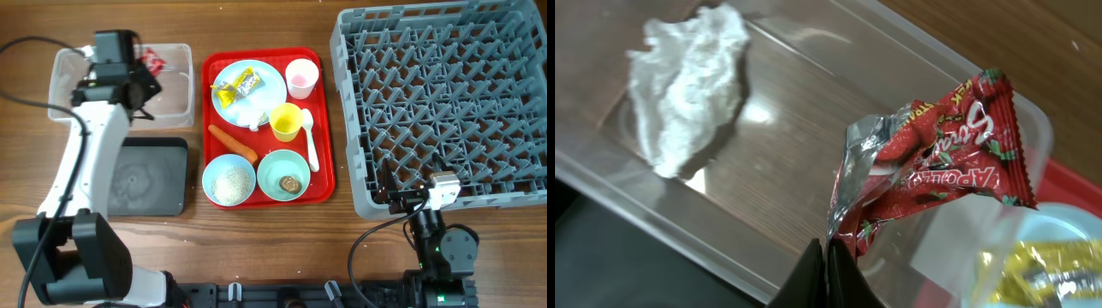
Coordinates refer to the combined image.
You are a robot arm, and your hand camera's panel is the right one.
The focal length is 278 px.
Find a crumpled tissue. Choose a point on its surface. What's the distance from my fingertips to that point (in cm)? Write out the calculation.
Where the fingertips would meet: at (826, 253), depth ≈ 9.5 cm
Crumpled tissue: at (692, 85), depth ≈ 22.4 cm
Forward = object depth − fingertip depth = 22.4 − 9.5 = 12.9 cm
Right of the fingertips ≈ -11.0 cm
Down from the fingertips ≈ -9.0 cm
Total distance = √(forward² + right² + down²) = √(12.9² + (-11.0)² + (-9.0)²) = 19.2 cm
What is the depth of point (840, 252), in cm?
8.1
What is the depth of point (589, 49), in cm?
24.7
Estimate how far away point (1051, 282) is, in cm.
24.2
